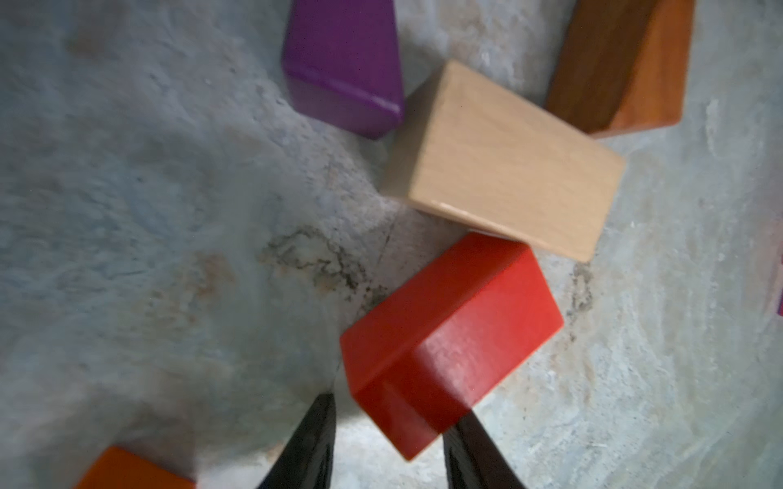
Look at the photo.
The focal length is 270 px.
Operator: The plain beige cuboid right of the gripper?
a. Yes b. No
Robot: a
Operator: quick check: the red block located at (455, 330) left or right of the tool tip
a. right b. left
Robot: a
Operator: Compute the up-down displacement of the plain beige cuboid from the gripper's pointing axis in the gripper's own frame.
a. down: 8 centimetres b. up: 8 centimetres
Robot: b
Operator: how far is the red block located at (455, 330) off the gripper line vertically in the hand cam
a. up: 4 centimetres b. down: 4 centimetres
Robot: a
